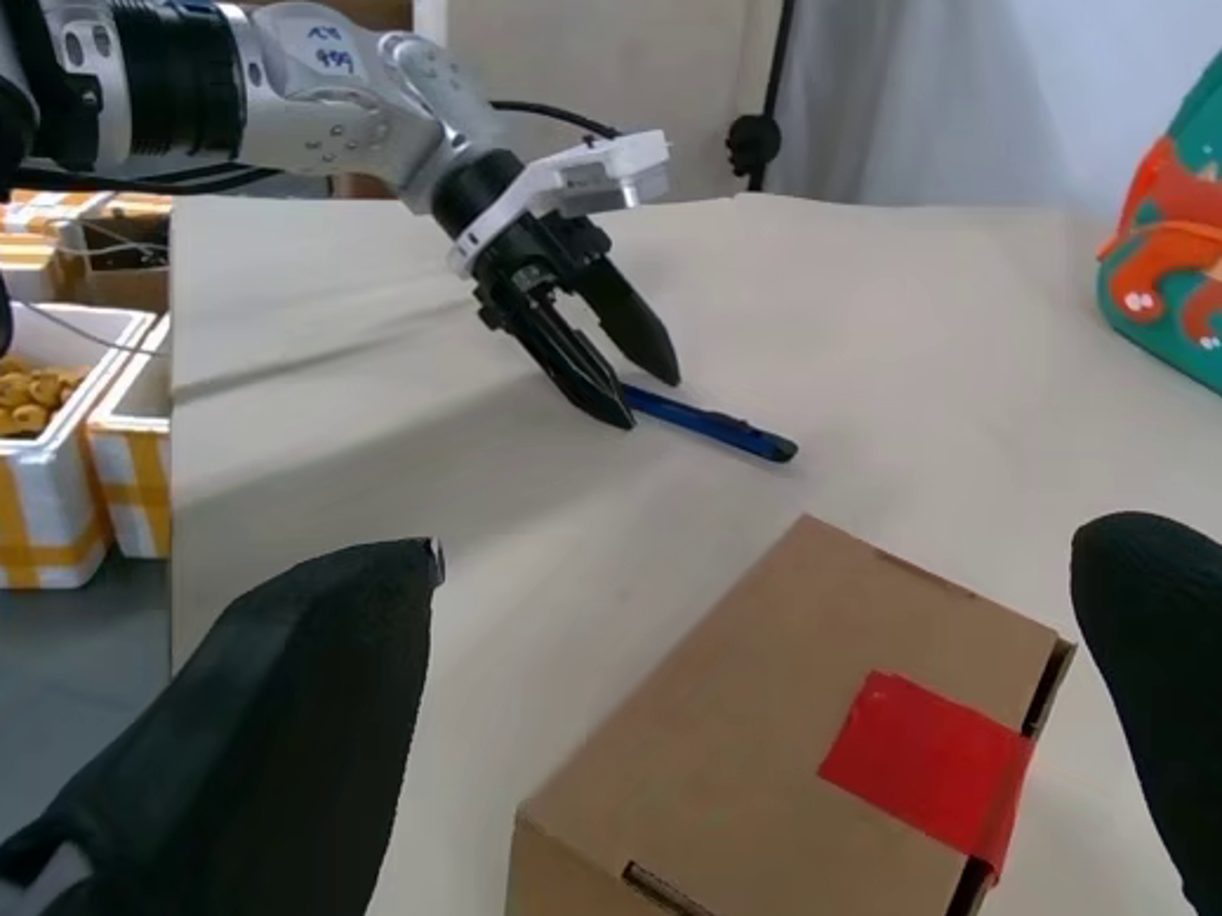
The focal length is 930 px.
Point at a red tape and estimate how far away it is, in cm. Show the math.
Location: (938, 766)
Edge pixels: (846, 721), (1017, 807)
Size in the image = √((1017 - 846)² + (807 - 721)²) = 191 px
Physical size ≈ 4.7 cm
Distance from the camera = focal length · physical size / size in the image = 930 · 4.7 / 191 = 22.9 cm
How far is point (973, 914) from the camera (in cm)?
20.4
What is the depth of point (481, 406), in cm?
45.8
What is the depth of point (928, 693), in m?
0.260
